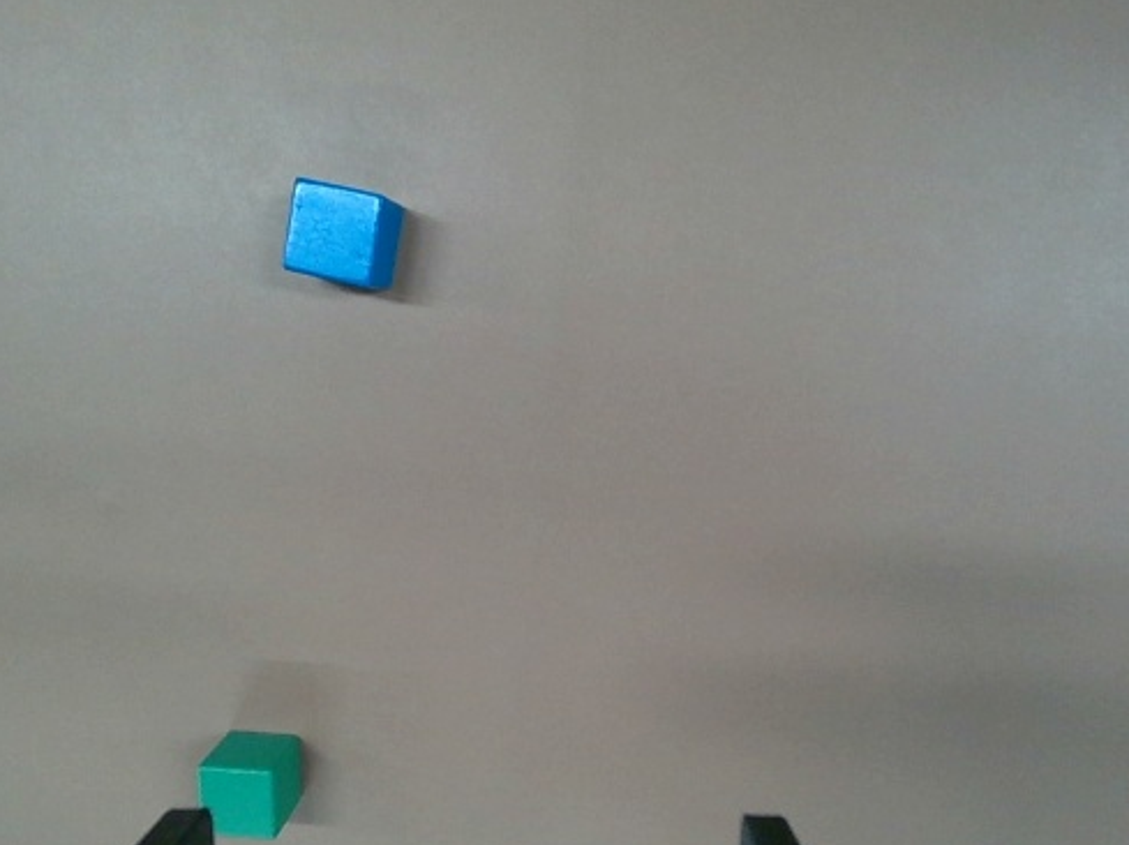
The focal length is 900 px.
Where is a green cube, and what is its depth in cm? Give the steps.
Pixel: (250, 774)
Edges: (250, 733), (250, 836)
Size in pixels = 836 - 733 = 103 px
True size ≈ 6.7 cm
Depth = focal length · true size / size in pixels = 900 · 6.7 / 103 = 58.5 cm
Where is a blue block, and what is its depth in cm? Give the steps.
Pixel: (342, 229)
Edges: (290, 224), (397, 245)
Size in pixels = √((397 - 290)² + (245 - 224)²) = 109 px
True size ≈ 5.9 cm
Depth = focal length · true size / size in pixels = 900 · 5.9 / 109 = 48.7 cm
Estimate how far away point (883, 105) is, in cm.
49.6
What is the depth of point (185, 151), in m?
0.526
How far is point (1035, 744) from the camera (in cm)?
57.2
